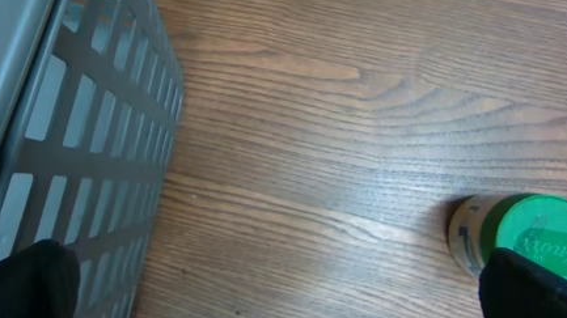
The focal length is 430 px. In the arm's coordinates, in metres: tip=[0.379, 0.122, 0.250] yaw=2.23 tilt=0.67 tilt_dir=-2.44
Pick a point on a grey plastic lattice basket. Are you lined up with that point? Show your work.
Grey plastic lattice basket: at (17, 87)
Going straight down, the gripper lands at: (282, 225)
Offset right in the image ≈ -0.049 m
Offset up in the image ≈ 0.036 m
Image right, in the arm's axes = (cos(yaw), sin(yaw)) = (cos(2.23), sin(2.23)) = (-0.612, 0.790)
Image up, in the arm's axes = (-sin(yaw), cos(yaw)) = (-0.790, -0.612)
Move = offset right × image right + offset up × image up = -0.049 × (-0.612, 0.790) + 0.036 × (-0.790, -0.612) = (0.002, -0.061) m
Goal = tip + move = (0.379, 0.122) + (0.002, -0.061) = (0.381, 0.061) m
Length of the move = √(0.002² + (-0.061)²) = 0.061 m
Lined up (within 0.02 m)? 0.061 ≥ 0.02, so no
